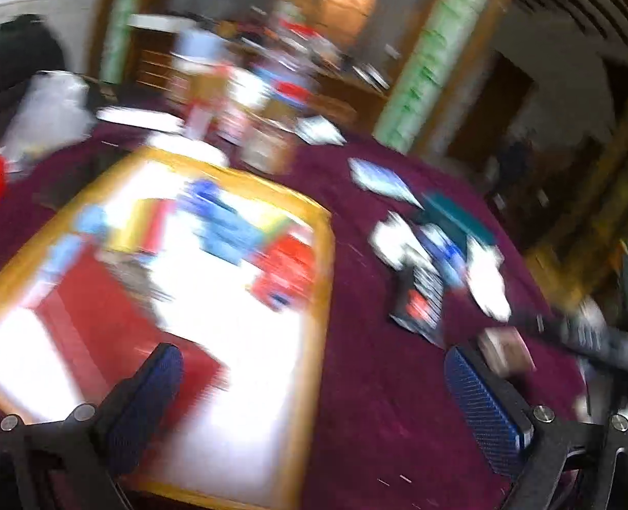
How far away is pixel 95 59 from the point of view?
3.641ft

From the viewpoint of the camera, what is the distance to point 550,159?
2.613m

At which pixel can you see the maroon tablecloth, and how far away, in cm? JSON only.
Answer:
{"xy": [371, 412], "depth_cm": 23.4}

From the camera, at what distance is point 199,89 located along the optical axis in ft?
1.350

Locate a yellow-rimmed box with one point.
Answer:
(328, 259)

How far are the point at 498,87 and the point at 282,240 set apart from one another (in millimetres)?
5042

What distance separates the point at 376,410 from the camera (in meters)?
0.236

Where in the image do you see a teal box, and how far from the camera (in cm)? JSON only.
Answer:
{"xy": [458, 217], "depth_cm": 49.6}

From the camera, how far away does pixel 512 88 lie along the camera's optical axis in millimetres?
3592

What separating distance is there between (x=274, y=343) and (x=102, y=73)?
1801 mm

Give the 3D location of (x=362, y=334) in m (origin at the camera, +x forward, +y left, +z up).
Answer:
(0.297, -0.046, -0.077)

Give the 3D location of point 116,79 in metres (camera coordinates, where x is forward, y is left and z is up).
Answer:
(1.219, 1.029, 0.910)

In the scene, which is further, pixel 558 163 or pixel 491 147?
pixel 491 147

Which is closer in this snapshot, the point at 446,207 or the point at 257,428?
the point at 257,428

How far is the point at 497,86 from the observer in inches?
143.66

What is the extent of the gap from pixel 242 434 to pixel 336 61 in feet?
4.654

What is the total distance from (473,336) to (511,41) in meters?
5.070

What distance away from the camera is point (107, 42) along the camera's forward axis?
42.95 inches

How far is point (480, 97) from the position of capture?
3.832 meters

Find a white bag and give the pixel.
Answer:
(47, 110)

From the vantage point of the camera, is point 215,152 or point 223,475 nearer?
point 223,475
